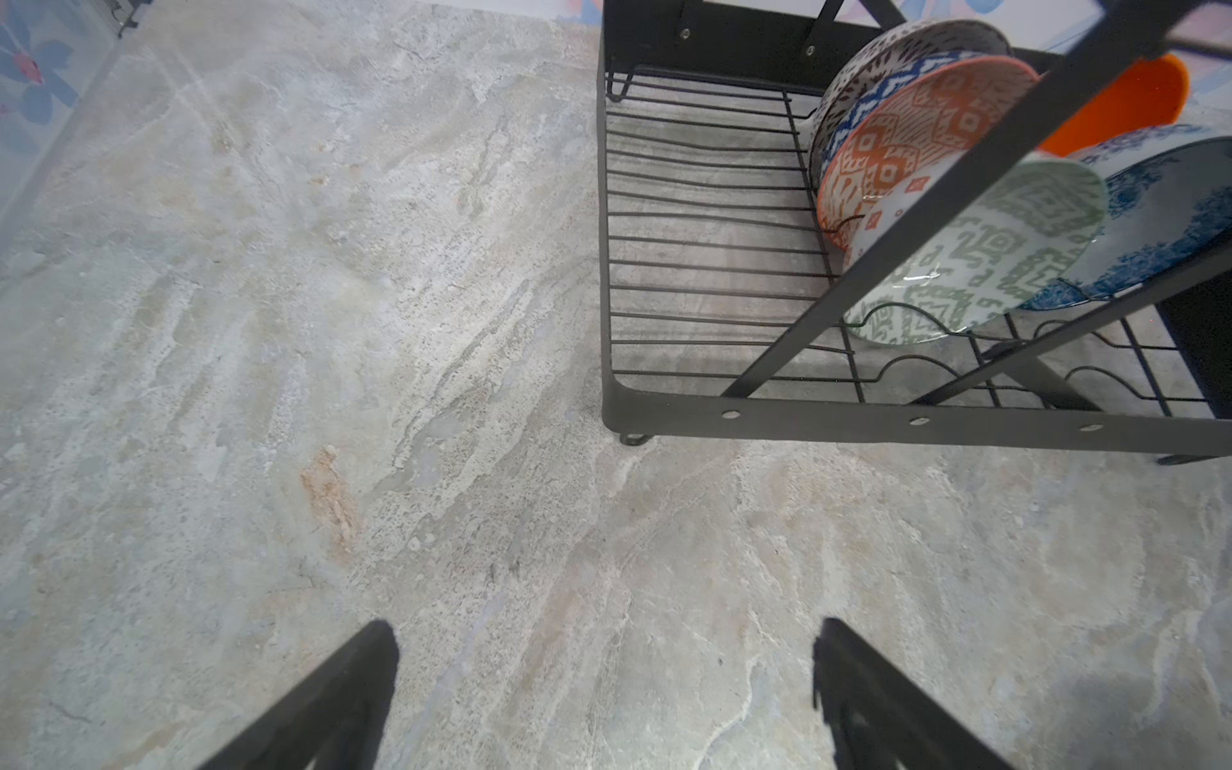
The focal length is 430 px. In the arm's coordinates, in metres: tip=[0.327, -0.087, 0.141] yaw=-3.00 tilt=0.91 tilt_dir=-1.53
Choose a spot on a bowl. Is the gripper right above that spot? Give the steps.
Bowl: pixel (1016, 239)
Spot straight below the gripper: (575, 619)
Gap right in the image ≈ 0.246 m
Gap up in the image ≈ 0.183 m
Image right, in the arm's axes = (cos(yaw), sin(yaw)) = (cos(-3.00), sin(-3.00)) = (-0.990, -0.141)
Image up, in the arm's axes = (-sin(yaw), cos(yaw)) = (0.141, -0.990)
Move = gap right × image right + gap up × image up = 0.246 × (-0.990, -0.141) + 0.183 × (0.141, -0.990) = (-0.218, -0.216) m
Goal = tip + move = (0.327, -0.087) + (-0.218, -0.216) = (0.109, -0.303) m
Length of the move = √((-0.218)² + (-0.216)²) = 0.307 m
Lined up (within 0.02 m)? 0.307 ≥ 0.02, so no
